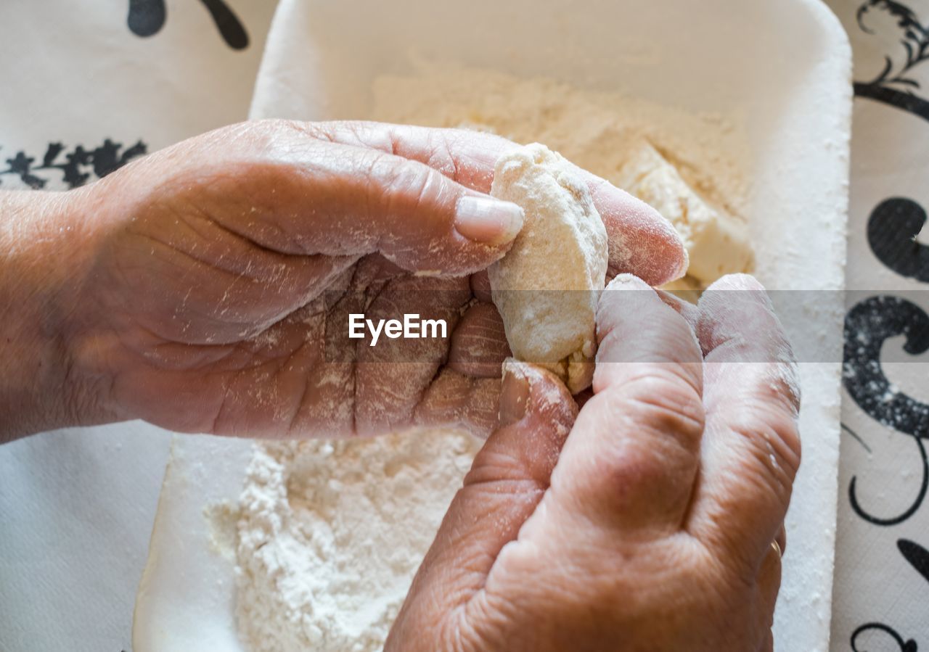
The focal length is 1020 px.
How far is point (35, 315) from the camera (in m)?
0.23
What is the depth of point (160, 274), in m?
0.21
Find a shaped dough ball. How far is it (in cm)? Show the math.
Pixel: (551, 264)
Edges: (536, 143), (573, 392)
Apparent span = sqrt((573 - 536)^2 + (392 - 143)^2) = 252 px
Actual span: about 5.2 cm
Distance from the camera = focal length * actual span / apparent span = 1020 * 5.2 / 252 = 21.0 cm
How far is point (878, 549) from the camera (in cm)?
26.9
